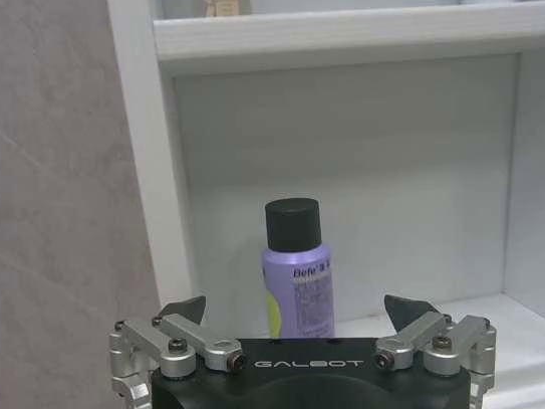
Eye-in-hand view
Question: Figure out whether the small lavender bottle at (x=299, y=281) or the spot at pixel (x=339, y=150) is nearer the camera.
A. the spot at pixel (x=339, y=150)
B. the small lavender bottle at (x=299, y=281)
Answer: B

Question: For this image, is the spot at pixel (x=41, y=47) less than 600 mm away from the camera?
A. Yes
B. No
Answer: A

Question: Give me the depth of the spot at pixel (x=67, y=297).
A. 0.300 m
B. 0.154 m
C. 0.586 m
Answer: A

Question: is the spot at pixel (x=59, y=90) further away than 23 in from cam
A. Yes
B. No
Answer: B

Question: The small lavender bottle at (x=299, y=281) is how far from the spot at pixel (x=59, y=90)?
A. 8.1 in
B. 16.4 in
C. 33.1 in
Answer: A

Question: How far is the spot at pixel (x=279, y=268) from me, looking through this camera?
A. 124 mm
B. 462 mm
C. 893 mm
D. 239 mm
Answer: D

